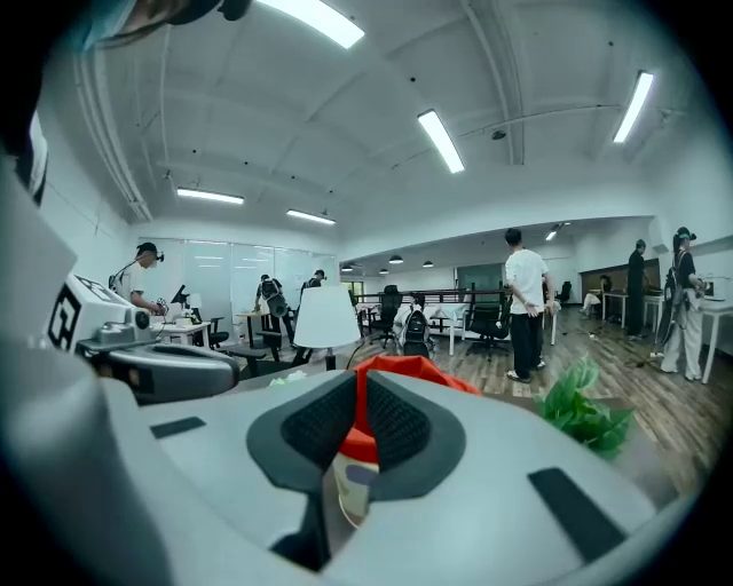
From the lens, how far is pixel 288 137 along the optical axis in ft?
7.44

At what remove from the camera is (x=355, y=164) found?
3.15 meters

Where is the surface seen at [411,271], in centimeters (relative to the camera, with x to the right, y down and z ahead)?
(151.2, -52.4, 549.5)

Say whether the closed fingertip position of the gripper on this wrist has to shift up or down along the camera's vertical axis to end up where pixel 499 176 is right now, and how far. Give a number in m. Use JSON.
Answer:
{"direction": "up", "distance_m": 2.231}

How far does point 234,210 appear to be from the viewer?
11.716 ft

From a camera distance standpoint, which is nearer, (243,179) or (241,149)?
(241,149)

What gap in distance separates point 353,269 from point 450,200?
3.67 metres

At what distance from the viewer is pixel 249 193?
3.50 metres

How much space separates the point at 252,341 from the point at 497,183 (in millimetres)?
6020

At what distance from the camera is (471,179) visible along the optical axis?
9.482ft

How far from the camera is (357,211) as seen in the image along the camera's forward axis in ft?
16.53

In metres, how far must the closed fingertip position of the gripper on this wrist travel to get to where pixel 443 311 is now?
2.75

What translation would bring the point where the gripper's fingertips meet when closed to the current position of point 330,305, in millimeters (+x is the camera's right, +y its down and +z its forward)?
(-97, -2, 400)

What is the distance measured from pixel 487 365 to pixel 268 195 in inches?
220.43

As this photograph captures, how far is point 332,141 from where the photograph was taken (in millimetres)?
2492

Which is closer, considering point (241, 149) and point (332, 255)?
point (241, 149)

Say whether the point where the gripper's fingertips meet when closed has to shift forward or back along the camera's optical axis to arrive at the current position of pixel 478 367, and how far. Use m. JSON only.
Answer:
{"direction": "forward", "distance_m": 1.803}

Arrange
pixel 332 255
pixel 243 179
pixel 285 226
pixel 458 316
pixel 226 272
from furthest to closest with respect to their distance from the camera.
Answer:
1. pixel 332 255
2. pixel 285 226
3. pixel 226 272
4. pixel 243 179
5. pixel 458 316

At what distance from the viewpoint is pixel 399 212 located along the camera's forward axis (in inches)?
164.02

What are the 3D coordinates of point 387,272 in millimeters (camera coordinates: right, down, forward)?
(773, -517, 5910)

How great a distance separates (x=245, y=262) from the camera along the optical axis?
12.366ft

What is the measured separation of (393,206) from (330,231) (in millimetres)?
2361

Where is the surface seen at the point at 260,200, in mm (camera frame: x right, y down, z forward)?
(-2796, -2326, 3905)

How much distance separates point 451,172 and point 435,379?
2.98m

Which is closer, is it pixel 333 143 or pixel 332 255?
pixel 333 143

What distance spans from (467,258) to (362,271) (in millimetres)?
3370

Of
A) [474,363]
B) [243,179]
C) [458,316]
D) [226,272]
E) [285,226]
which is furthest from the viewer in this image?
[285,226]
